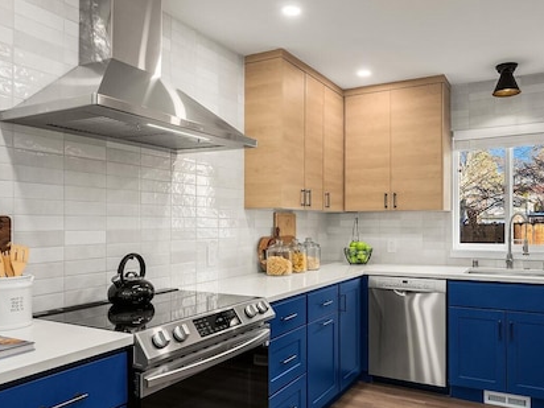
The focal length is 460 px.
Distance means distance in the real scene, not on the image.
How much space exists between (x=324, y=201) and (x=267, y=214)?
20.1 inches

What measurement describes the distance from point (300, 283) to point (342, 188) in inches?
58.9

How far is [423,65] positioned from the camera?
11.7ft

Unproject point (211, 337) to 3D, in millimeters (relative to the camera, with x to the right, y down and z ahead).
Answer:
(-248, 563, 1996)

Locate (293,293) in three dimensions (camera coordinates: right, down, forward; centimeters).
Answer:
(13, 52, 268)

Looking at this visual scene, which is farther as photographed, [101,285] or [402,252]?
[402,252]

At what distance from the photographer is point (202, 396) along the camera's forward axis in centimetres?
196

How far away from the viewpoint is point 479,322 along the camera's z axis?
10.5 feet

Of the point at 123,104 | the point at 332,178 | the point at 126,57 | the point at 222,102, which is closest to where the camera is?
the point at 123,104

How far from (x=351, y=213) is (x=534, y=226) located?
1632 mm

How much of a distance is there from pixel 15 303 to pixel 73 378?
499mm

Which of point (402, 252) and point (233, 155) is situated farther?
point (402, 252)

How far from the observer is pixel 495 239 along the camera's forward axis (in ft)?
12.8

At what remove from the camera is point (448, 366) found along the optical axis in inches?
131

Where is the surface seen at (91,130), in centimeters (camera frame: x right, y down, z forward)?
(-83, -34, 227)

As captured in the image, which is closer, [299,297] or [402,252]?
[299,297]

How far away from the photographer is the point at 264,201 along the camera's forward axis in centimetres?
336

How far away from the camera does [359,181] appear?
4154 mm

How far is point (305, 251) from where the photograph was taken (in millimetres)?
3773

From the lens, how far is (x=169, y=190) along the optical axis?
284cm

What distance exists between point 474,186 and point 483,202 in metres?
0.17

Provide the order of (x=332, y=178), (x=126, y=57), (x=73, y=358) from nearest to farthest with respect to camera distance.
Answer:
(x=73, y=358)
(x=126, y=57)
(x=332, y=178)

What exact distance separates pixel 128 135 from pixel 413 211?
8.90 ft
